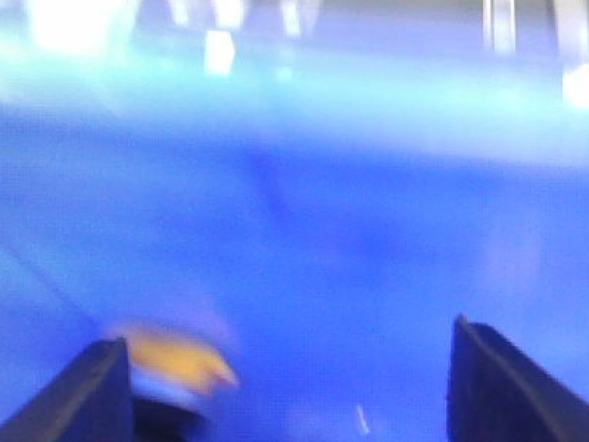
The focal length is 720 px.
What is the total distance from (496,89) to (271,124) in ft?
0.15

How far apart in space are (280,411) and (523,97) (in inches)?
5.77

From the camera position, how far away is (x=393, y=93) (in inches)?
5.68

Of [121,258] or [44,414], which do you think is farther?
[121,258]

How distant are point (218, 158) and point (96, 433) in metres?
0.08

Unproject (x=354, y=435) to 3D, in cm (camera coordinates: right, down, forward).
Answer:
(2.0, 7.2, 24.6)

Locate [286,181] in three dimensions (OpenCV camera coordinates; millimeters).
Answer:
(-2, -9, 160)

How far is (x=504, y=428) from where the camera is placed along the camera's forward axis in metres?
0.10

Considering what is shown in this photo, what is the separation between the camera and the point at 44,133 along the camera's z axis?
17.3 centimetres

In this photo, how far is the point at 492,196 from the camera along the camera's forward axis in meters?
0.15

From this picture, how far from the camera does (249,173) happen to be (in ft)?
0.53

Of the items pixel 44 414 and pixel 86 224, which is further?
pixel 86 224

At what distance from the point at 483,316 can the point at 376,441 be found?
3.20 inches

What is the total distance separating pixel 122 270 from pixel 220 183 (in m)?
0.05

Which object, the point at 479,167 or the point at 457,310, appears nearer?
the point at 479,167

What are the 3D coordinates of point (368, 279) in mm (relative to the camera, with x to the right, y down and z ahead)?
(19, 14, 181)

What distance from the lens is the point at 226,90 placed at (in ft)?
0.50

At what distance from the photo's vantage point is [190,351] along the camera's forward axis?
232mm

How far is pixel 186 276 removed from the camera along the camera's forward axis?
0.646ft

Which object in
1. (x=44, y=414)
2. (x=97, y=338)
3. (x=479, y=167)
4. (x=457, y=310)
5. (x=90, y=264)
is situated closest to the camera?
(x=44, y=414)

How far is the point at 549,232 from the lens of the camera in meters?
0.16

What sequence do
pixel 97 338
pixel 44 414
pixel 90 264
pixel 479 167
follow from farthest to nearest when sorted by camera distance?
pixel 97 338 → pixel 90 264 → pixel 479 167 → pixel 44 414

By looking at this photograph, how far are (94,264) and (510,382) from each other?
13.8 centimetres
